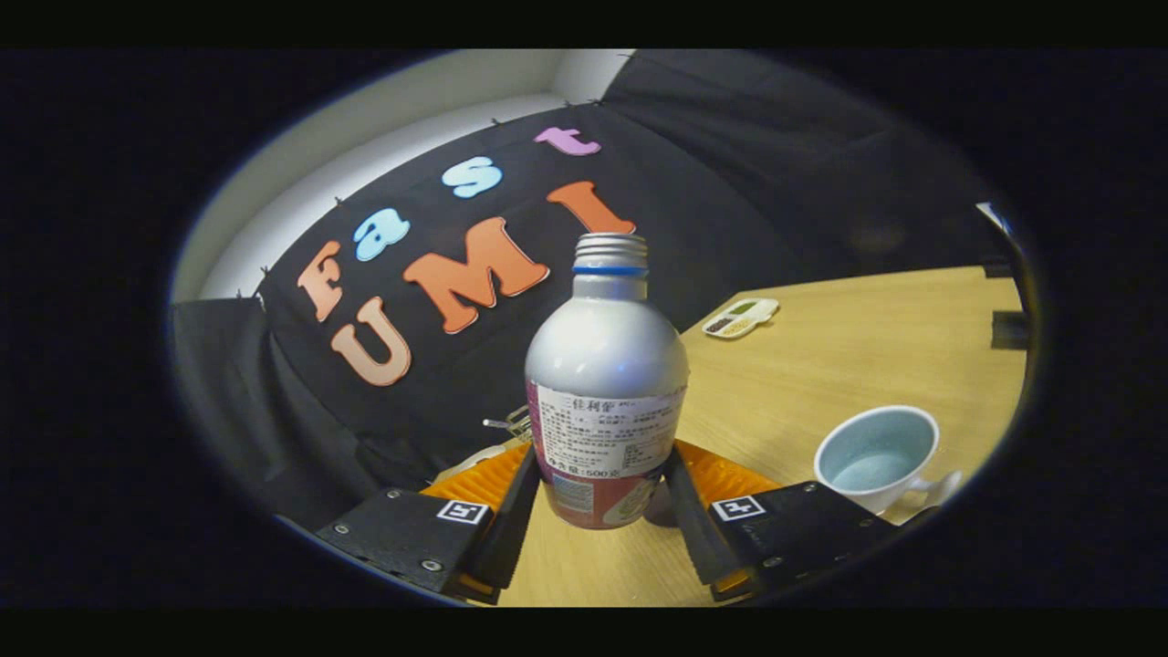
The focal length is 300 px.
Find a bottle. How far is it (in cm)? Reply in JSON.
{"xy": [606, 370], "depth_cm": 9.0}
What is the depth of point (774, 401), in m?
0.281
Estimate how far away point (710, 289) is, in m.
0.855
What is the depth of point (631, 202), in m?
0.813
